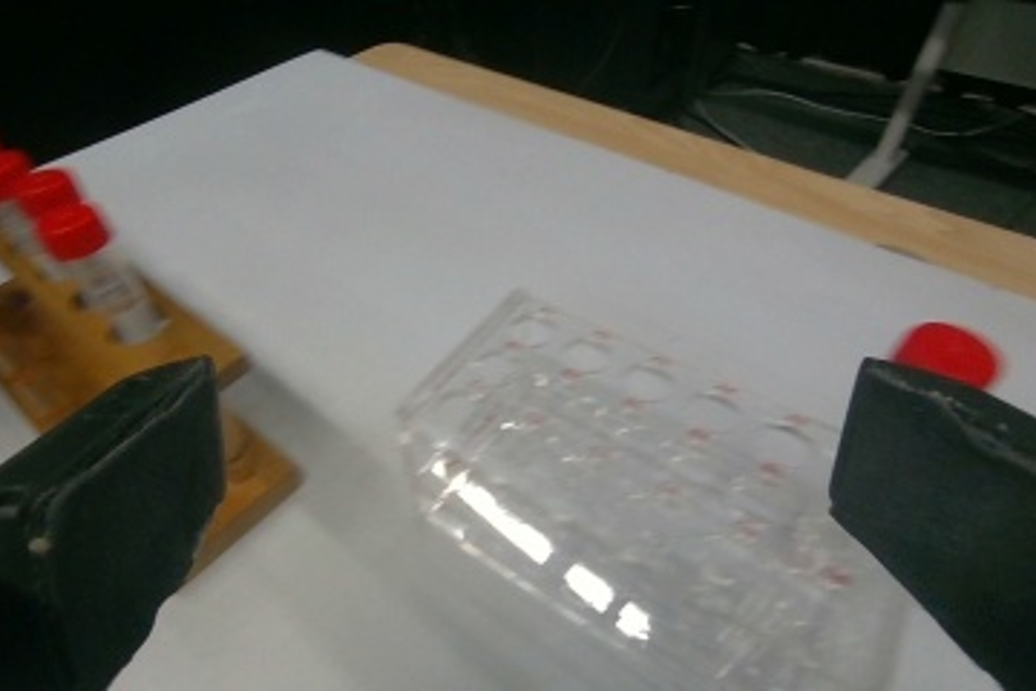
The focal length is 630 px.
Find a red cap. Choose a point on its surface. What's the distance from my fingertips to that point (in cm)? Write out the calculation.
Where the fingertips would meet: pixel (512, 381), depth ~ 11.2 cm
Red cap: pixel (76, 237), depth ~ 19.9 cm
Forward = object depth - fingertip depth = 19.9 - 11.2 = 8.7 cm
Right of the fingertips ~ -13.3 cm
Down from the fingertips ~ -4.1 cm
Distance = sqrt(forward**2 + right**2 + down**2) = sqrt(8.7**2 + (-13.3)**2 + (-4.1)**2) = 16.4 cm
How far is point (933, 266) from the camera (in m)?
0.388
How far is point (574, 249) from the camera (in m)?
0.389
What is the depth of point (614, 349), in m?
0.233
